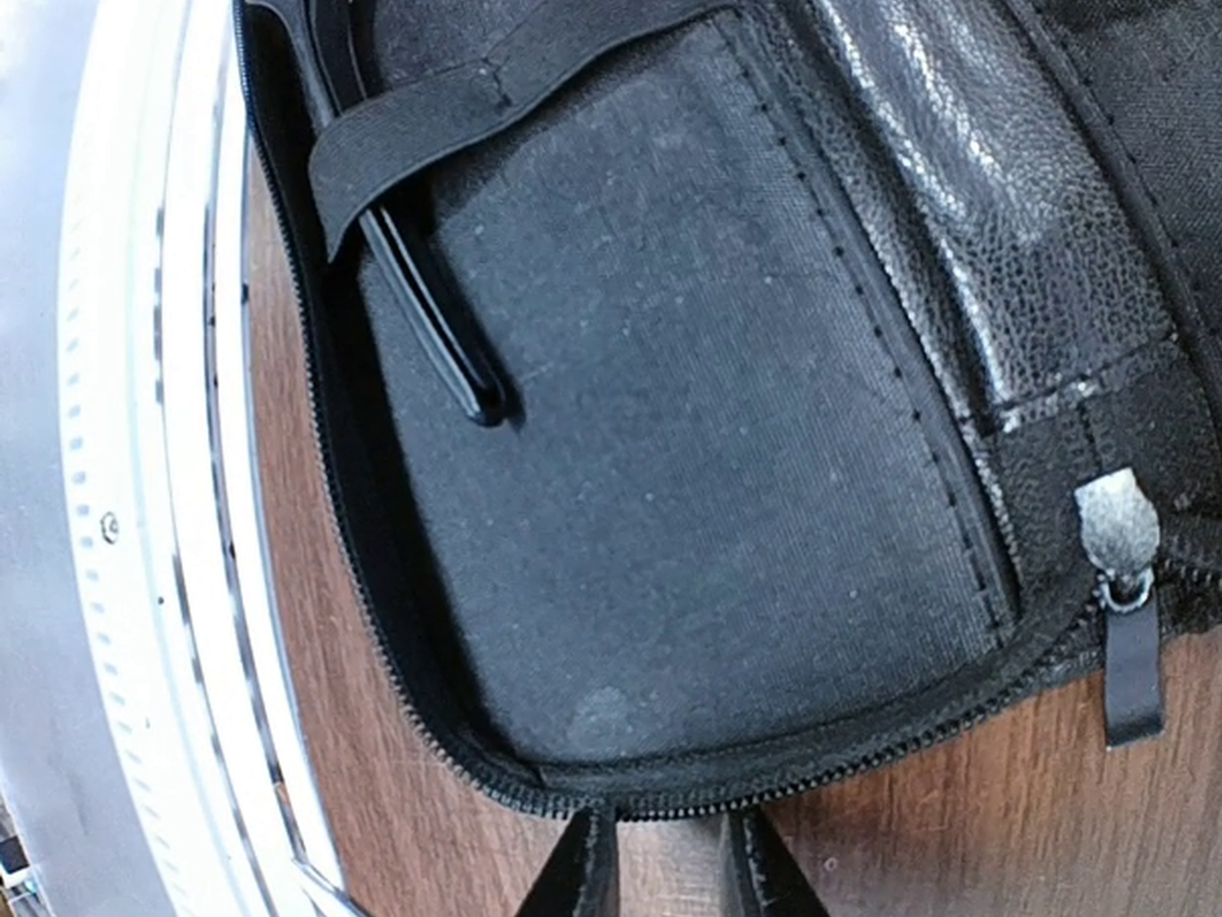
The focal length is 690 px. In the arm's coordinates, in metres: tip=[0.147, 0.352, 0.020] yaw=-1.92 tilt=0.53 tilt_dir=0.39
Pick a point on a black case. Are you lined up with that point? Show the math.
Black case: at (834, 280)
Where the gripper would land: (689, 810)
Gap right in the picture: about 0.024 m
Gap up in the picture: about 0.078 m
Picture right, in the arm's axes = (cos(yaw), sin(yaw)) = (cos(-1.92), sin(-1.92)) = (-0.342, -0.940)
Picture up, in the arm's axes = (-sin(yaw), cos(yaw)) = (0.940, -0.342)
Move = gap right * picture right + gap up * picture up = 0.024 * (-0.342, -0.940) + 0.078 * (0.940, -0.342) = (0.065, -0.049) m
Target = tip + move = (0.147, 0.352) + (0.065, -0.049) = (0.212, 0.303) m
Distance to move = sqrt(0.065^2 + (-0.049)^2) = 0.081 m
Lined up (within 0.02 m)? 0.081 >= 0.02, so no
